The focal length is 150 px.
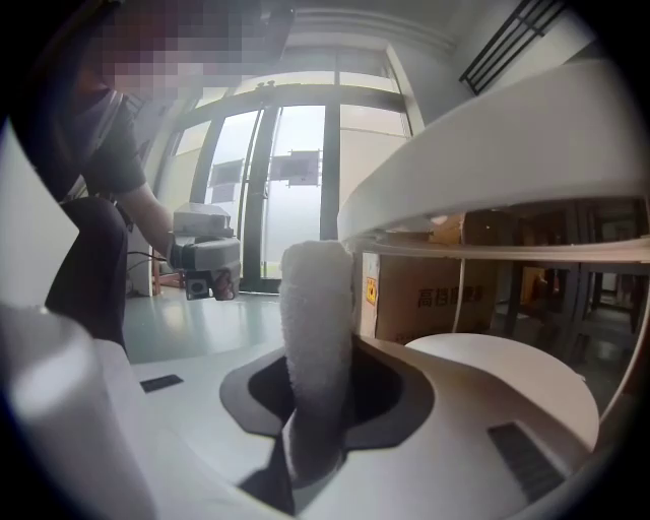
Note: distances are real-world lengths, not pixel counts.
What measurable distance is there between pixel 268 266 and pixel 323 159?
1271 millimetres

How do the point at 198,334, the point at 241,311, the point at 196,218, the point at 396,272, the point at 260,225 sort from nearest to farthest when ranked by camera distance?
the point at 196,218 → the point at 396,272 → the point at 198,334 → the point at 241,311 → the point at 260,225

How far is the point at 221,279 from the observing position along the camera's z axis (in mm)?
174

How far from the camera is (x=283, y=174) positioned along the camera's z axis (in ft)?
4.887

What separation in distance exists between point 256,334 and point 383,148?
217.0 centimetres

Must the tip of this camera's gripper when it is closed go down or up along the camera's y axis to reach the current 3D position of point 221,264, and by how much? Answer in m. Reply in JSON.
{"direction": "up", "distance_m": 0.047}

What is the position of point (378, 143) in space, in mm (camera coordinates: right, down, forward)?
(590, -1393, 1542)

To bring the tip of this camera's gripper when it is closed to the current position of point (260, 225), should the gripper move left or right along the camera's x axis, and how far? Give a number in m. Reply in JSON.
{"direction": "left", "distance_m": 0.691}

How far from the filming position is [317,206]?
1.511 metres

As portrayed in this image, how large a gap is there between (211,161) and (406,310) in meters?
2.449

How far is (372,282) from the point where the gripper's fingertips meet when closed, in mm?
487

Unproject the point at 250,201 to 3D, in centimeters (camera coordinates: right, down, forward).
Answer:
(-82.8, -60.5, 144.8)

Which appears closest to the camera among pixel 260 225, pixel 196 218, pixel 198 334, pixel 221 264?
pixel 221 264

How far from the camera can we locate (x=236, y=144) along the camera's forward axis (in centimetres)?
146.2

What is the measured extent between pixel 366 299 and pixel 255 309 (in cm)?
87.9

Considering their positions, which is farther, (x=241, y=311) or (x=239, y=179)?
(x=239, y=179)

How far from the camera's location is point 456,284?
0.518 meters

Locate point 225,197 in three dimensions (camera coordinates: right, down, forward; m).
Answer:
(-1.175, -0.701, 1.479)

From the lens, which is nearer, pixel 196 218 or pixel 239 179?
pixel 196 218

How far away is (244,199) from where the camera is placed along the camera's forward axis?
1.452 metres

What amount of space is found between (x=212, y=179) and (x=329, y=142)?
1.456 m

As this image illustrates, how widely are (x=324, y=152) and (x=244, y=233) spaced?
1214 mm

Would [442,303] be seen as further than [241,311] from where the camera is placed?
No

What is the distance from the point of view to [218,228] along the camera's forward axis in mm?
215

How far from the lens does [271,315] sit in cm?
99.8

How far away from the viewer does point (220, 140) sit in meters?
1.458

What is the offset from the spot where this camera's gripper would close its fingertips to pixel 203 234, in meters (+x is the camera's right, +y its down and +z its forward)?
(-0.191, -0.092, 0.093)
